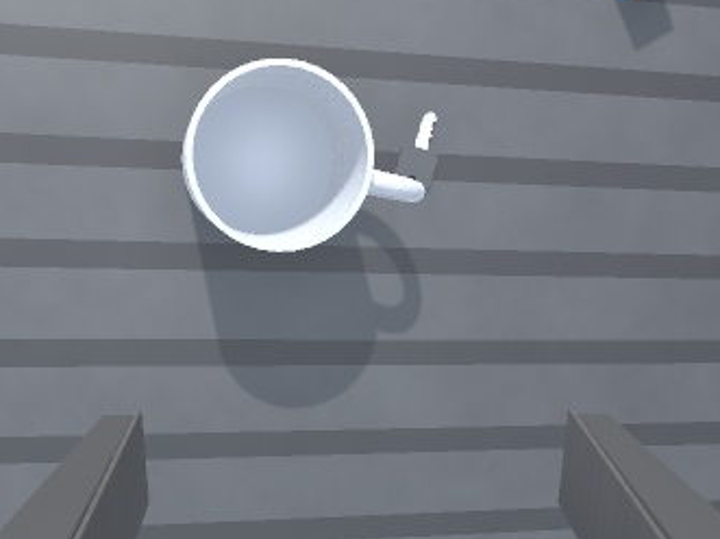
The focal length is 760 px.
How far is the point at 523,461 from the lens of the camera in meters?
0.47

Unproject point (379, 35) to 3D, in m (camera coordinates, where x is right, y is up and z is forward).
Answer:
(0.010, 0.128, 0.424)

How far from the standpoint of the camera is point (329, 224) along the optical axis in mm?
360

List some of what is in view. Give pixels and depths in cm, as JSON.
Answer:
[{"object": "key", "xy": [418, 155], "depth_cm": 43.4}, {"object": "mug", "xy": [283, 155], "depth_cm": 41.4}]

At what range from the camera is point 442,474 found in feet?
1.52

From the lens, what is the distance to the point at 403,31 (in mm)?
427

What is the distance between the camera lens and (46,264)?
393 mm

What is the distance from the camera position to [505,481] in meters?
0.47

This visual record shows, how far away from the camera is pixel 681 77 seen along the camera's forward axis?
47.2cm

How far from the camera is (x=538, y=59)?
1.472 ft
